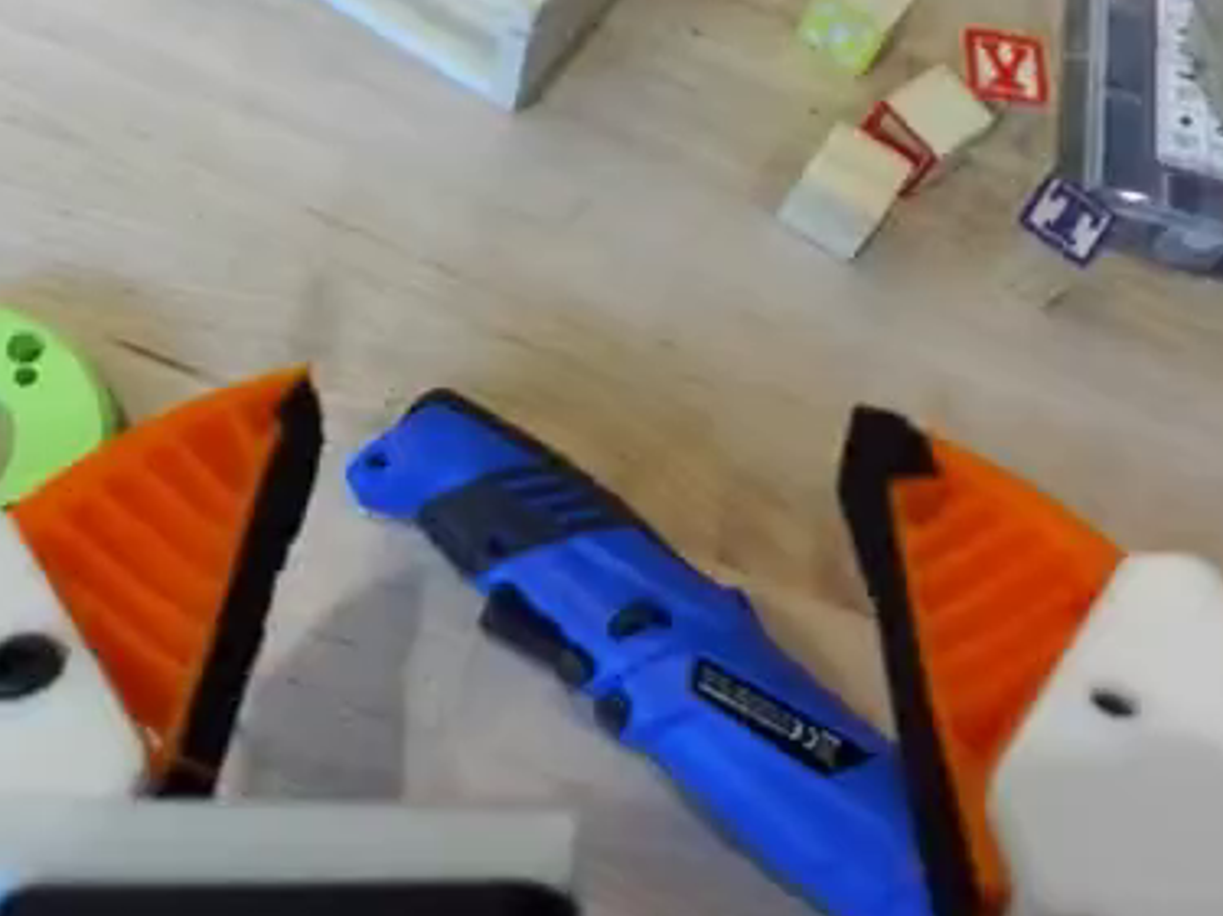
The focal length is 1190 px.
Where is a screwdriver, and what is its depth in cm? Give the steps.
Pixel: (637, 653)
Endpoints: (612, 736), (739, 591)
Span in pixels = √((739 − 612)² + (736 − 591)²) = 193 px
True span ≈ 5.2 cm
Depth = focal length × true span / span in pixels = 1190 × 5.2 / 193 = 32.1 cm
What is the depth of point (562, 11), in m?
0.40
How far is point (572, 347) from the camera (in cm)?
39.0
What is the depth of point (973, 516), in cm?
18.0
